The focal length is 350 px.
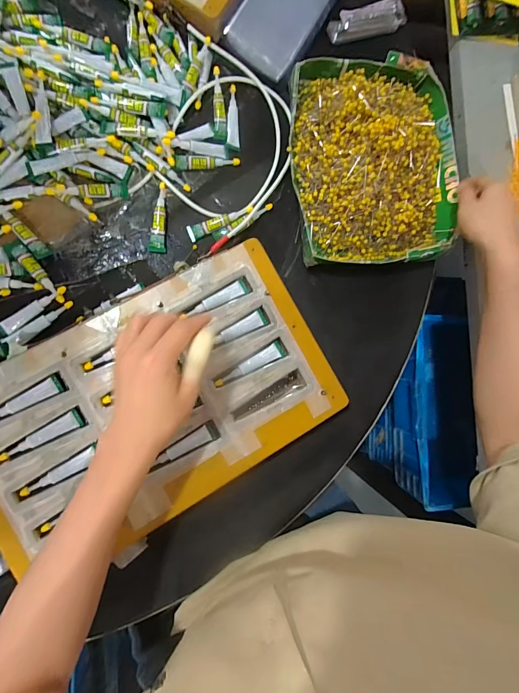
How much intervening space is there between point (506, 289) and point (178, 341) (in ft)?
1.094

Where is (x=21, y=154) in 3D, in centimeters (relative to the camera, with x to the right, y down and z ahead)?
(-26.4, -21.4, 38.1)

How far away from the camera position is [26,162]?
15.17 inches

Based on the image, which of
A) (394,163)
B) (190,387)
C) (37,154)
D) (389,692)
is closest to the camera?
(389,692)

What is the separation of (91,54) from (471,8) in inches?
20.95

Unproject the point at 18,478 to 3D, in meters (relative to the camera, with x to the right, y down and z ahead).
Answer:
(-0.241, 0.131, 0.360)

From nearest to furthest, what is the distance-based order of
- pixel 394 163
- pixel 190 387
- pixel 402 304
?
1. pixel 190 387
2. pixel 394 163
3. pixel 402 304

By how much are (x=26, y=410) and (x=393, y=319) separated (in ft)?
1.479

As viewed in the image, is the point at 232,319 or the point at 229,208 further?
the point at 229,208

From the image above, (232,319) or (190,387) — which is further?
(232,319)

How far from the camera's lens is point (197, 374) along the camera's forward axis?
30.6 centimetres

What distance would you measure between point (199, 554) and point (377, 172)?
20.22 inches

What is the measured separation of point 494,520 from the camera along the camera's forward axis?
10.10 inches

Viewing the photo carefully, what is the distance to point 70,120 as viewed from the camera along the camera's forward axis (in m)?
0.391

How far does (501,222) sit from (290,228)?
0.236 meters

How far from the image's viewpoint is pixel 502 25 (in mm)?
494

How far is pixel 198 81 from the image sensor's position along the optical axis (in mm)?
434

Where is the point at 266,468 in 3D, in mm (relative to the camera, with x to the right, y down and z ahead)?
(8, 142, 417)

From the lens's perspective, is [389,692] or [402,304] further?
[402,304]

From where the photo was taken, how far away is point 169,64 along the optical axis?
43.3 cm

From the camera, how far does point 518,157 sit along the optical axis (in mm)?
496

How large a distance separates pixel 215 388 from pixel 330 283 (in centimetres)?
20.4

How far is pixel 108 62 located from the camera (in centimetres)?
41.3
